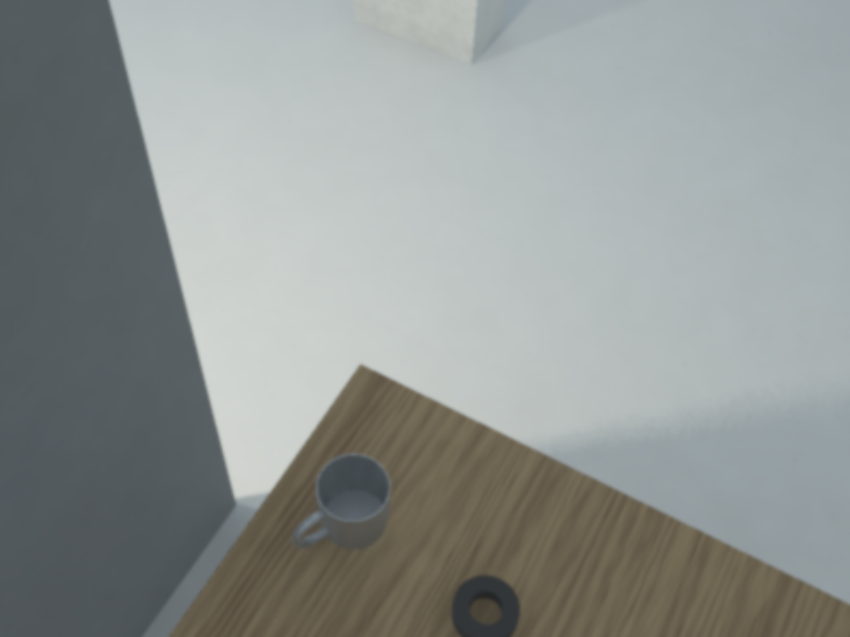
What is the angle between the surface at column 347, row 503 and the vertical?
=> 90 degrees
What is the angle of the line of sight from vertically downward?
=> 35 degrees
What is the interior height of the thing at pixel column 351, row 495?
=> 7 centimeters
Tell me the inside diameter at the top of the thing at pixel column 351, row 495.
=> 7 centimeters
